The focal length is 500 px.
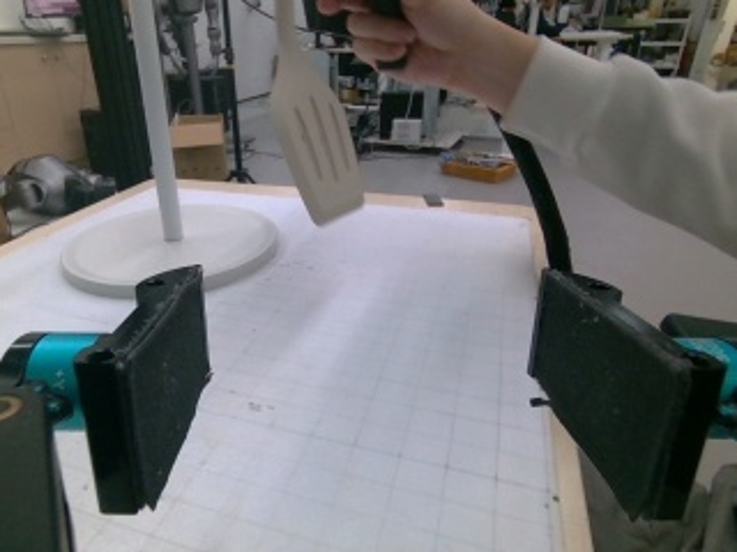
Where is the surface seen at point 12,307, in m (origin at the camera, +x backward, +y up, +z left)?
(-0.380, -0.025, 0.291)

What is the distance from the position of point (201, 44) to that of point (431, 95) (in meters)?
1.663

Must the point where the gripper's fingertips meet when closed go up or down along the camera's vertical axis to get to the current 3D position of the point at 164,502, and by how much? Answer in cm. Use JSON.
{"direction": "down", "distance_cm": 9.9}

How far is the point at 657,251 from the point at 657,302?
0.490 meters

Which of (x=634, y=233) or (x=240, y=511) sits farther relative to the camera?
(x=634, y=233)

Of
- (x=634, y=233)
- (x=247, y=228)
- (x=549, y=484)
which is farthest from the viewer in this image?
(x=634, y=233)

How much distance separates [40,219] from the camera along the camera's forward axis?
2193mm

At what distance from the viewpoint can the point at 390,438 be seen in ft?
0.890

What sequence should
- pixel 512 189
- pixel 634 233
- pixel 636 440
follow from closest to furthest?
pixel 636 440 → pixel 634 233 → pixel 512 189

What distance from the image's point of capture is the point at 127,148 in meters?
1.461

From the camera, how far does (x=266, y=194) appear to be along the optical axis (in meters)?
0.665

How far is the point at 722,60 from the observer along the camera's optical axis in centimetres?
503.3

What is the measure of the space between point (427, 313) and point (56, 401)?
0.336 meters

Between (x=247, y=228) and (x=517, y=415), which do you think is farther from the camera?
(x=247, y=228)

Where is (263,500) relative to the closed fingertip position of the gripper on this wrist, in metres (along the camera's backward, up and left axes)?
(-0.117, -0.098, 0.048)

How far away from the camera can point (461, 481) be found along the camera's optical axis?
247 mm

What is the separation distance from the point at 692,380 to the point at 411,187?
2.818 meters

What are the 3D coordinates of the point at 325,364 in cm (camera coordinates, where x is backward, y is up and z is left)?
(-32.8, -5.8, 2.9)

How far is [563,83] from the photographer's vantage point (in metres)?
0.392

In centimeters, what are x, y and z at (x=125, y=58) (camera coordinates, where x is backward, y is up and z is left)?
(-138.0, 63.2, 70.4)

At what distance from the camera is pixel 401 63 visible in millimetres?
392

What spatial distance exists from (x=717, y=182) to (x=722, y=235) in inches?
1.59

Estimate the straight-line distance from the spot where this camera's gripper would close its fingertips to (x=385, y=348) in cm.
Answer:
23.6

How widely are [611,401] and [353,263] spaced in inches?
15.48

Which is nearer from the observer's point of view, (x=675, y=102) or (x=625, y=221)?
(x=675, y=102)

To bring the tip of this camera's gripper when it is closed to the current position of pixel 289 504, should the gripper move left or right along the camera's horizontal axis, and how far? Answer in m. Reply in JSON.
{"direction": "left", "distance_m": 0.036}

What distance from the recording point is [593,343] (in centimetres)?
8.7
